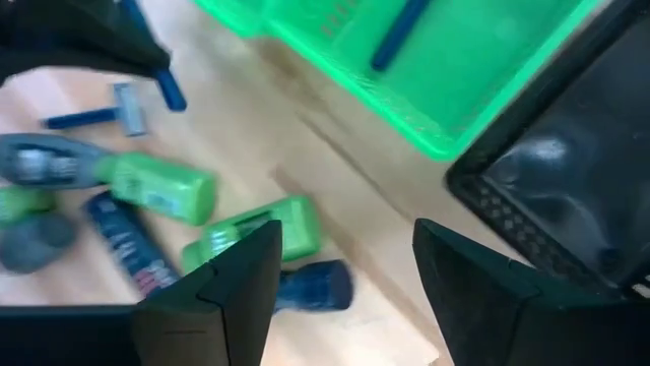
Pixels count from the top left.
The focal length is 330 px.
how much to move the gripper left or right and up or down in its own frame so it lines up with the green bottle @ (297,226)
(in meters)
0.025 m left; 0.038 m down
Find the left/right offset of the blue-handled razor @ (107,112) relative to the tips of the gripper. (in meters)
0.188 m left
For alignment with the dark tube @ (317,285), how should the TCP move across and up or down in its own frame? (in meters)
0.013 m left; 0.062 m down
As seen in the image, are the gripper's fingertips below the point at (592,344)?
no
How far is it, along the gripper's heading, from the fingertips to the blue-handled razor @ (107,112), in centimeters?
about 17.6 cm
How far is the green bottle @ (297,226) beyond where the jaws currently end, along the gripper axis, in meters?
about 0.078 m
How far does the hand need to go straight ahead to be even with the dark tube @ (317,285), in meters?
about 0.055 m
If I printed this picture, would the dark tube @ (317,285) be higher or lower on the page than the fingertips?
lower
